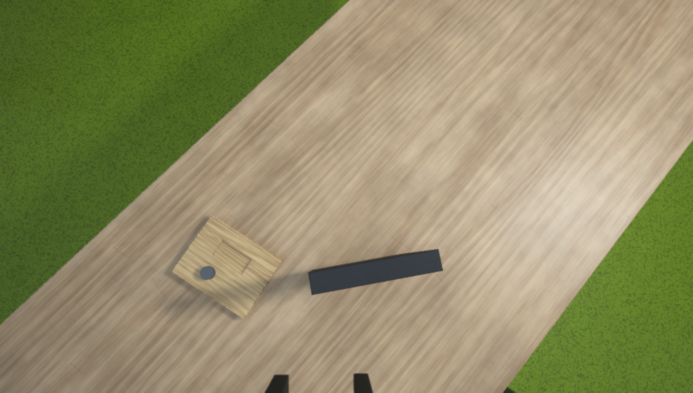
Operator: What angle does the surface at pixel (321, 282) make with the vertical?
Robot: 90 degrees
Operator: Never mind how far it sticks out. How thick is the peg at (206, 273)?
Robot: 0.6 inches
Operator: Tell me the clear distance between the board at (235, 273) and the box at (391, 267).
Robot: 1.6 inches
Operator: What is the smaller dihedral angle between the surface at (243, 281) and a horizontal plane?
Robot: 0 degrees
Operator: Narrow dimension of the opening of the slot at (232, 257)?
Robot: 0.9 inches
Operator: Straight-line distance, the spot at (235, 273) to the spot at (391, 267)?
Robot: 8.9 inches
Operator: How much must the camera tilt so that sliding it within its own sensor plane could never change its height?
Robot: 11 degrees
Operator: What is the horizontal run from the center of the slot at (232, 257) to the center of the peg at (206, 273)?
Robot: 1.3 inches
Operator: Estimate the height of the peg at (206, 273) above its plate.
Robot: 0.4 inches
